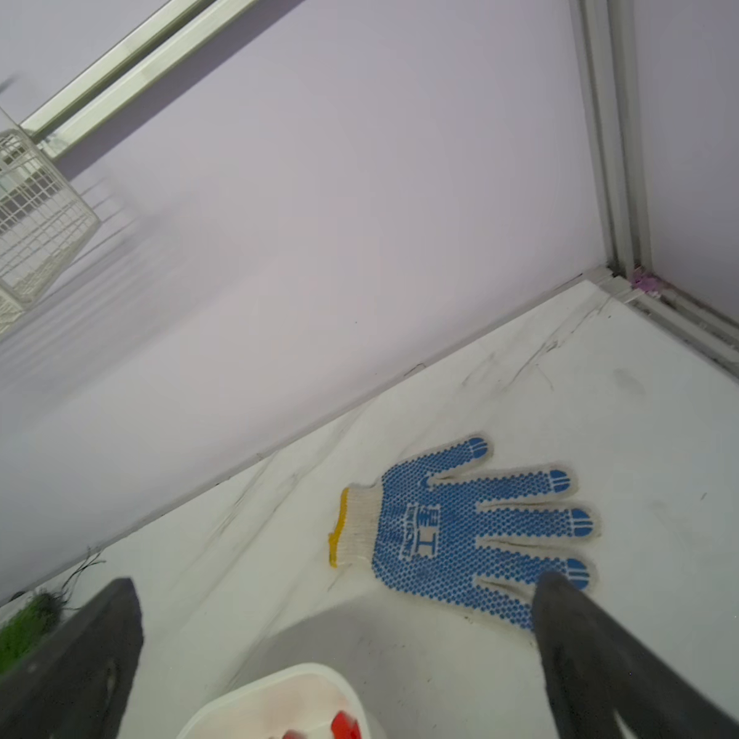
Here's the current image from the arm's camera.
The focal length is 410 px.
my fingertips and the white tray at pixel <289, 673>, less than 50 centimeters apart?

yes

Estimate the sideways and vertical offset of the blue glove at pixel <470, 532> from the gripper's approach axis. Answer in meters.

right by 0.115 meters, down by 0.187 meters

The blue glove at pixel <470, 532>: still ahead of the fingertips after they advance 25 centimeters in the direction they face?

no

